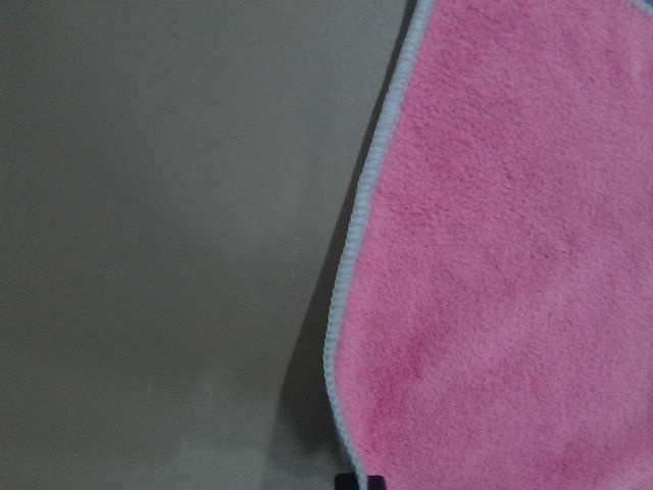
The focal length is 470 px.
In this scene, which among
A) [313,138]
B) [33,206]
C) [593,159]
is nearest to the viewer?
[33,206]

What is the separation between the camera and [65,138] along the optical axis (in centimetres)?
14.3

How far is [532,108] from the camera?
7.70 inches

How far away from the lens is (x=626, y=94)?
212 mm

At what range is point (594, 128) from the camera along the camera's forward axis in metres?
0.206

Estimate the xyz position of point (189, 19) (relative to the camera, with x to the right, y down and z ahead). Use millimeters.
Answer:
(-44, -73, 152)

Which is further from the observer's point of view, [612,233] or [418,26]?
[612,233]

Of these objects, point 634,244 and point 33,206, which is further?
point 634,244

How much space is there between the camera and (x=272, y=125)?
0.163 metres

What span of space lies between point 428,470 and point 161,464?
3.87 inches

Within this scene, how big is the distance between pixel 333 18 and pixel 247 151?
57 millimetres

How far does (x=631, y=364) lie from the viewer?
0.217 meters

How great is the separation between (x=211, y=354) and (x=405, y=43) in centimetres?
13.2

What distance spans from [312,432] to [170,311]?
0.067 m

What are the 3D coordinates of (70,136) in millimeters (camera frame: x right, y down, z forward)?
(-77, -34, 143)

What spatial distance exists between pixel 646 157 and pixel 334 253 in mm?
158

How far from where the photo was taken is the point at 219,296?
15.9 cm

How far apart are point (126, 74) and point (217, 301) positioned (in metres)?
0.078

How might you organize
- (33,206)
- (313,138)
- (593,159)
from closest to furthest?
(33,206) < (313,138) < (593,159)

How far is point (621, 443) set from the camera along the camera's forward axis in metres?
0.216

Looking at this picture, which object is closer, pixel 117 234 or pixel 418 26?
pixel 117 234

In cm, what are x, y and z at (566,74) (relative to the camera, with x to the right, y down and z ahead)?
(10.2, -7.4, 20.1)

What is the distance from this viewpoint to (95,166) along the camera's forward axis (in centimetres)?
14.6
